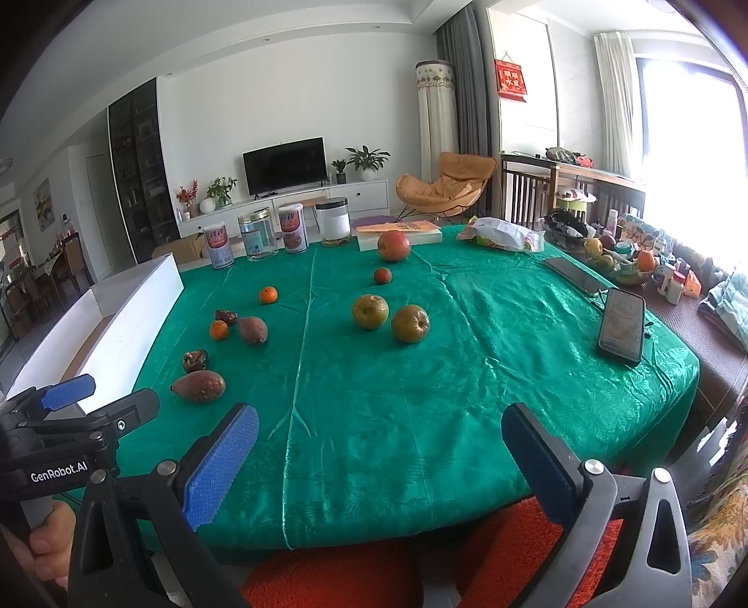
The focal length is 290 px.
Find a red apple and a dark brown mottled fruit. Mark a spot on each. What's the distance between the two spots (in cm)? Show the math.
Red apple: pixel (393, 245), depth: about 56.6 cm
Dark brown mottled fruit: pixel (198, 387), depth: about 28.2 cm
Offset in the image plane: about 33.1 cm
Depth offset = 56.6 - 28.2 = 28.4 cm
Total distance = sqrt(offset in the image plane^2 + depth offset^2) = sqrt(33.1^2 + 28.4^2) = 43.6 cm
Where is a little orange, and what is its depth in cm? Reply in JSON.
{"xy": [269, 294], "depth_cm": 48.6}
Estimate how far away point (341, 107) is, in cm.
237.9
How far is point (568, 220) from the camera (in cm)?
82.4
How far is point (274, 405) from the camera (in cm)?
29.7
